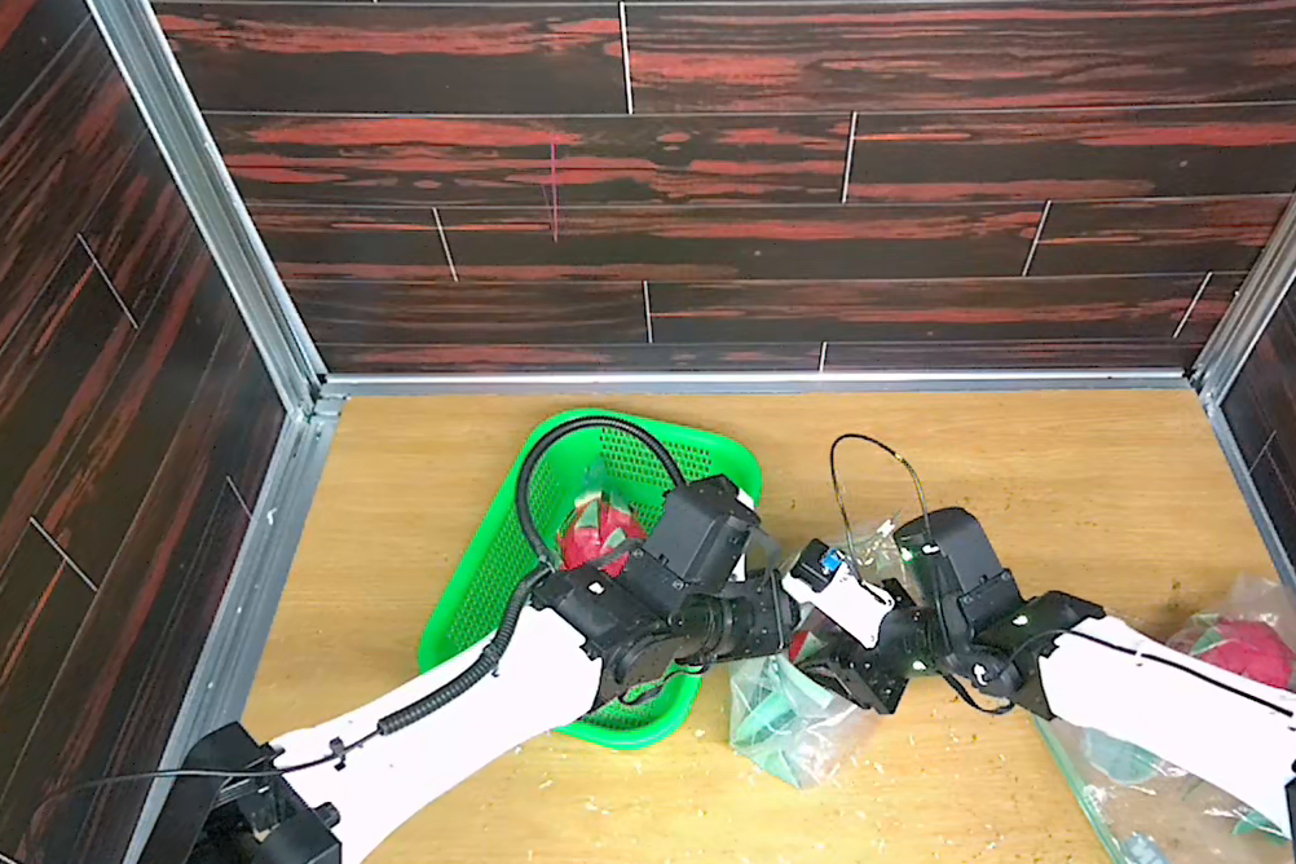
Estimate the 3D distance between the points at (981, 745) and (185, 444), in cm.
87.4
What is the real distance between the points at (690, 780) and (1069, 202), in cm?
73.8
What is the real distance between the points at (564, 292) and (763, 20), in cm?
39.8
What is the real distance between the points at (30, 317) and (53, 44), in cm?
24.3
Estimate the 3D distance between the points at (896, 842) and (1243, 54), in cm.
81.8
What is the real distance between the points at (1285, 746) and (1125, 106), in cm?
70.8
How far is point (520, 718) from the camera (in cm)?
52.8
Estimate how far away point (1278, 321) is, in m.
1.13
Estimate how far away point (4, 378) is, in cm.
74.7
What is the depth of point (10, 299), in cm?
75.6
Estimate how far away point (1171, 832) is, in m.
0.86
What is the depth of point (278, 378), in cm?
121.5
